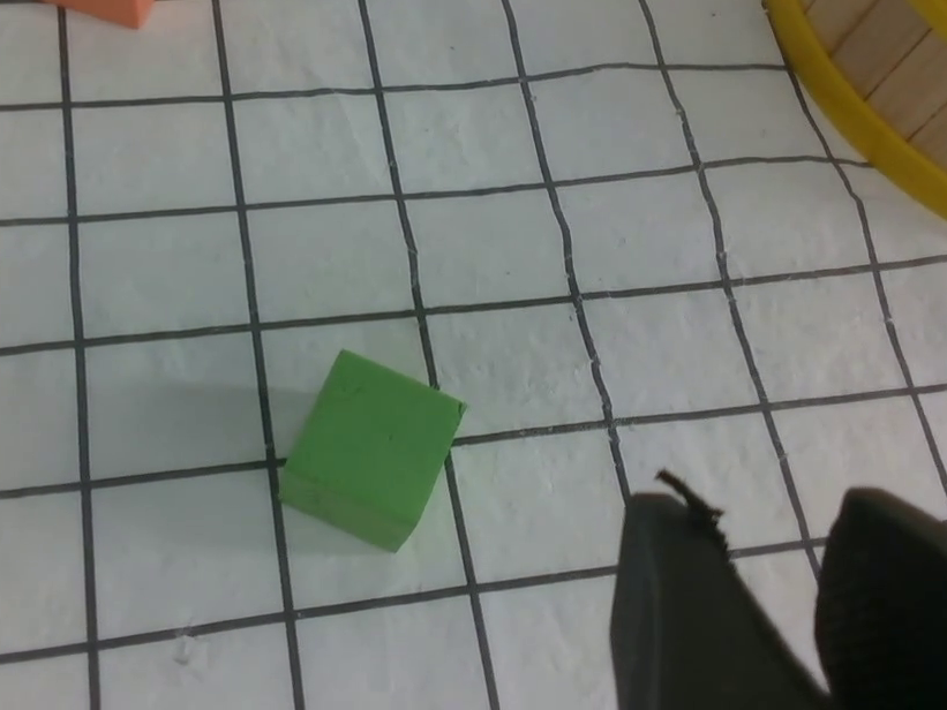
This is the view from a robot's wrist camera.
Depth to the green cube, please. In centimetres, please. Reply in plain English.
That's 24.9 centimeters.

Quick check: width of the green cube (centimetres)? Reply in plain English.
Just about 3.4 centimeters.

